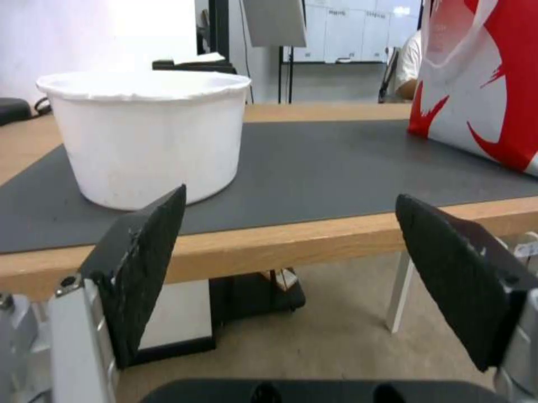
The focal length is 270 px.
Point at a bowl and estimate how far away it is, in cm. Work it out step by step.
Location: (148, 142)
Edges: (63, 141), (240, 137)
Span in the image = √((240 − 63)² + (141 − 137)²) = 177 px
Real span ≈ 18.6 cm
Distance from the camera = focal length × real span / span in the image = 270 × 18.6 / 177 = 28.4 cm
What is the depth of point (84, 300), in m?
0.070
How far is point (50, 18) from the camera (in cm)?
69.6
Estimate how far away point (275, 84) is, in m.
3.087
